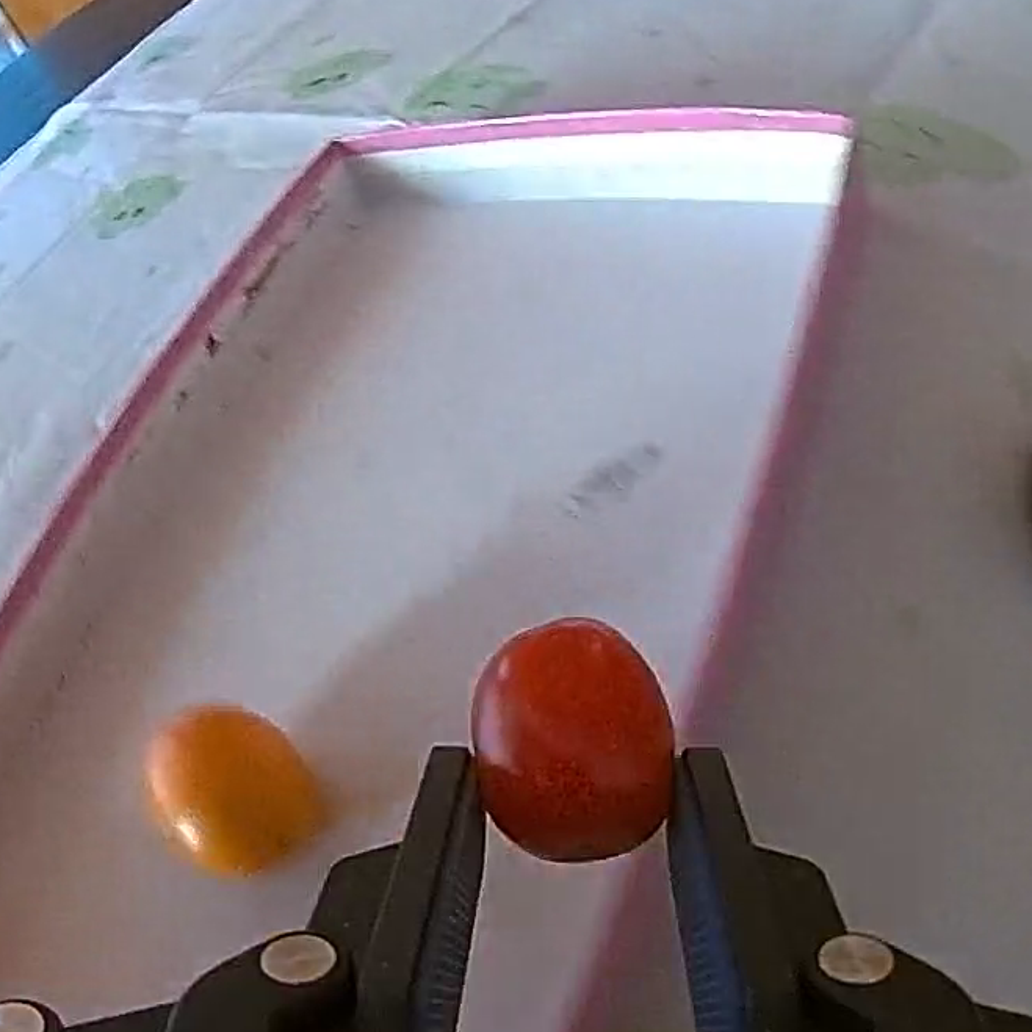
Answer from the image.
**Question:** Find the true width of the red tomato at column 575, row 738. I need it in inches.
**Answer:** The red tomato at column 575, row 738: about 1.0 inches.

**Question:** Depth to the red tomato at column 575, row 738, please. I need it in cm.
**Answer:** 11.3 centimeters, roughly.

